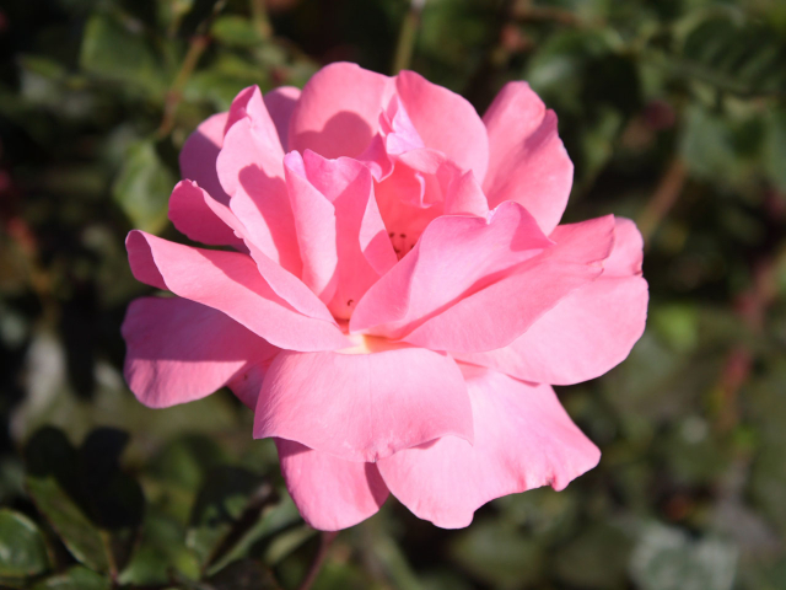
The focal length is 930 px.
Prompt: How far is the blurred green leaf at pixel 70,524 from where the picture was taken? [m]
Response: 0.192

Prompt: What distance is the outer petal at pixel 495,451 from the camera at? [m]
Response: 0.170

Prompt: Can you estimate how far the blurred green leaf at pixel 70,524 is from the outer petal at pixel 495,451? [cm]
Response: 9.0

